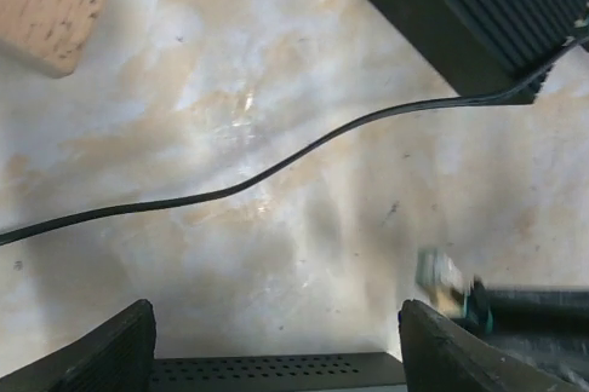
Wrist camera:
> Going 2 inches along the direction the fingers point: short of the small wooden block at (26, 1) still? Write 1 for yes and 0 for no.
0
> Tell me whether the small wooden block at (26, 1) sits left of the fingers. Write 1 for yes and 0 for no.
1
